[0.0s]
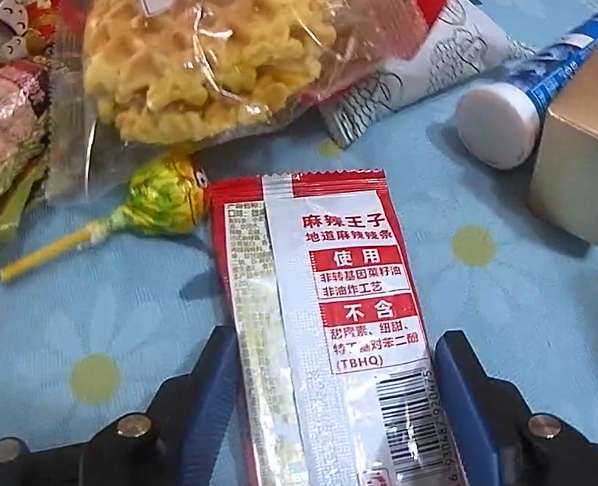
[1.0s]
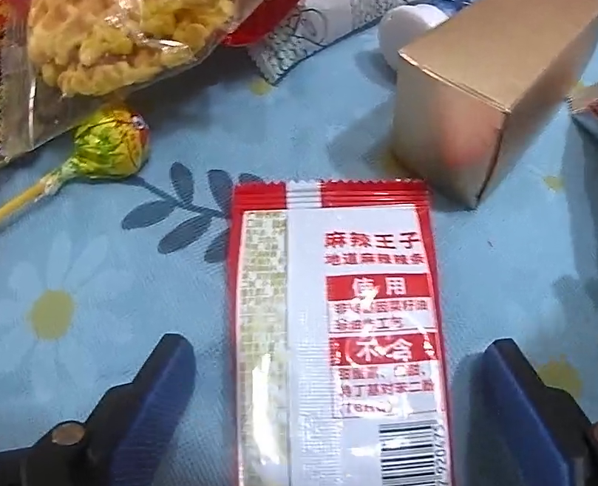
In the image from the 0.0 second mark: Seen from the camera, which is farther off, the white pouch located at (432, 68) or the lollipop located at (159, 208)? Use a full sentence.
Between the white pouch located at (432, 68) and the lollipop located at (159, 208), the object deeper in the scene is the white pouch.
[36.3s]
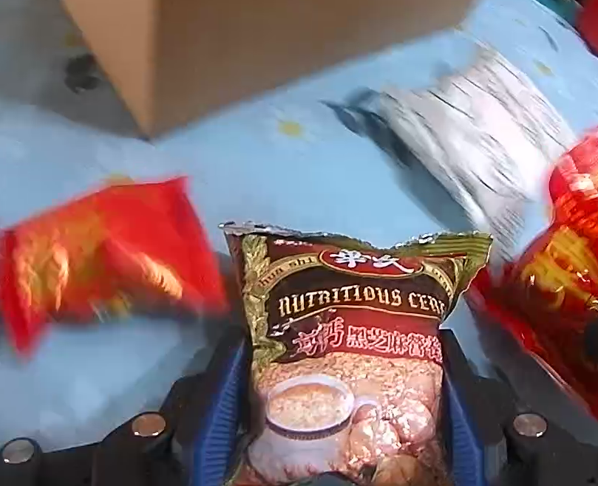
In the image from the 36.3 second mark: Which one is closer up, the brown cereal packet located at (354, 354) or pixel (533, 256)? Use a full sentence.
Weighing the brown cereal packet located at (354, 354) against pixel (533, 256) for camera distance, the nearer is the brown cereal packet located at (354, 354).
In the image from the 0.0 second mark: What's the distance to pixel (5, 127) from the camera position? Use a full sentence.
Pixel (5, 127) sits 121 mm from the camera.
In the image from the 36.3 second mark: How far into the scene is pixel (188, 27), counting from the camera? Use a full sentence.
The z-distance from the camera to pixel (188, 27) is 128 mm.
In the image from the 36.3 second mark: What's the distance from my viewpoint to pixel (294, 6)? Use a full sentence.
Pixel (294, 6) is at a depth of 147 mm.
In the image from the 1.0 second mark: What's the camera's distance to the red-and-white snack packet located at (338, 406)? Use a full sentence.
The red-and-white snack packet located at (338, 406) has a depth from the camera of 104 mm.
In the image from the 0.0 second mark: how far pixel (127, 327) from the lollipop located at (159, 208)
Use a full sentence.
Pixel (127, 327) and the lollipop located at (159, 208) sit about 37 mm from each other.
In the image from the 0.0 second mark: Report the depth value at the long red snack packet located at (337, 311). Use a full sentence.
Seen from the camera, the long red snack packet located at (337, 311) lies at a depth of 123 mm.
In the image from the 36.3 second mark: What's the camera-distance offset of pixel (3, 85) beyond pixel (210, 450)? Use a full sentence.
Along the optical axis, pixel (3, 85) is offset behind pixel (210, 450) by 74 mm.
